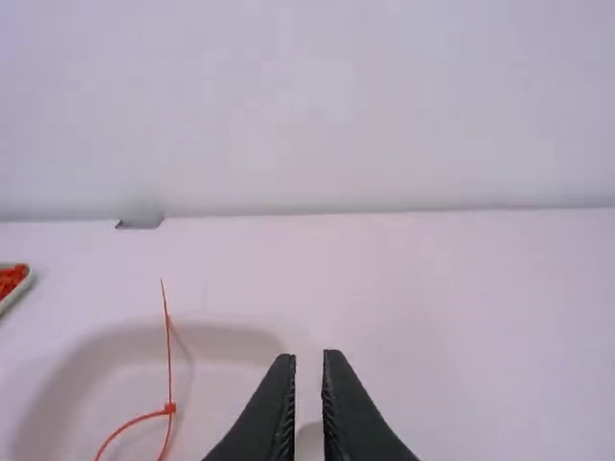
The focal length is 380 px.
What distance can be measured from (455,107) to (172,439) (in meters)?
0.520

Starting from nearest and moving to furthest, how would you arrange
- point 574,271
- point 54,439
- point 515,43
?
1. point 54,439
2. point 574,271
3. point 515,43

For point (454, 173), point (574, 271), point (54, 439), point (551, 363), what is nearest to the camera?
point (54, 439)

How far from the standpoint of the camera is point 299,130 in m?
0.537

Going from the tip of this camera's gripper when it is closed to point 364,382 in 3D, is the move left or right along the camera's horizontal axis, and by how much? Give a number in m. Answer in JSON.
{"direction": "right", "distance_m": 0.047}

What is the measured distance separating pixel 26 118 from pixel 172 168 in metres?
0.205

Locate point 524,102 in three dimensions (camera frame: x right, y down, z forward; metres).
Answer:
(0.305, -0.188, 0.529)

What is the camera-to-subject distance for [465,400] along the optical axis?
0.302 m

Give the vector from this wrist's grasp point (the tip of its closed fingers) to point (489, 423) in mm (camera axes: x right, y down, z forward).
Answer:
(137, 109, 190)

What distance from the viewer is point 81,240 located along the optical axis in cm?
52.4

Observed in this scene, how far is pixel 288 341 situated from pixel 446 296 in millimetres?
199

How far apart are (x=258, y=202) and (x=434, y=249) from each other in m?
0.270

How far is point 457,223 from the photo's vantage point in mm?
555

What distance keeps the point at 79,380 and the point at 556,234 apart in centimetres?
59.0

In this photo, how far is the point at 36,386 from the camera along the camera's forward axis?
0.270 metres

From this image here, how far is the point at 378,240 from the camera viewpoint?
515 millimetres

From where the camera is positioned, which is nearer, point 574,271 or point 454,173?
point 574,271

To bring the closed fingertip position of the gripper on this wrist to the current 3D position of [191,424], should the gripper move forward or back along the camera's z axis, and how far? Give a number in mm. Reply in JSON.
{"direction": "forward", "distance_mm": 191}

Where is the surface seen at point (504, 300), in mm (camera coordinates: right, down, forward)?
(212, 71, 407)

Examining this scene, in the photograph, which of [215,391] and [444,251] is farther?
[444,251]

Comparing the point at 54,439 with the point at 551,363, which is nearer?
the point at 54,439

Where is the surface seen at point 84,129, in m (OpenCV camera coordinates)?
(-0.317, -0.150, 0.527)

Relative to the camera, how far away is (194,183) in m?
0.573

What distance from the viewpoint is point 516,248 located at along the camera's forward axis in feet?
1.619

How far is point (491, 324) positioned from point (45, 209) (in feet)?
2.122

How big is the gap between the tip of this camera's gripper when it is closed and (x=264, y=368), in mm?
248

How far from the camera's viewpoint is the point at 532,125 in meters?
0.545
